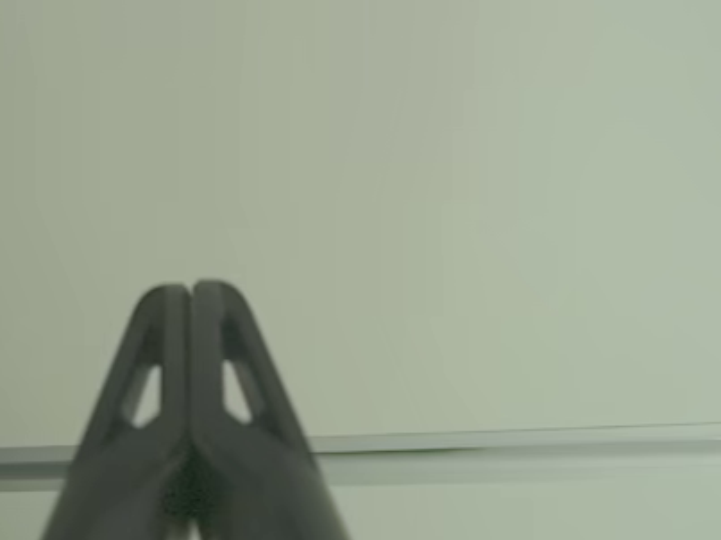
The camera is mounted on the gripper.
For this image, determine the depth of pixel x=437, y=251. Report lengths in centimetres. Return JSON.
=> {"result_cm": 80.4}
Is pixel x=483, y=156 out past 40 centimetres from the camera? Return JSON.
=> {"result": true}
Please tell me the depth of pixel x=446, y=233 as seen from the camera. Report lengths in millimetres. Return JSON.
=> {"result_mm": 794}
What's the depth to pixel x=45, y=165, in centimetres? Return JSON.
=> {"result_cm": 68.9}
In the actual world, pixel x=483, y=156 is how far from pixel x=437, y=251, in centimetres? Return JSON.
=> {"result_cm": 10.0}
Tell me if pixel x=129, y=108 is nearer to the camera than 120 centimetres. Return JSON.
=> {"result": true}
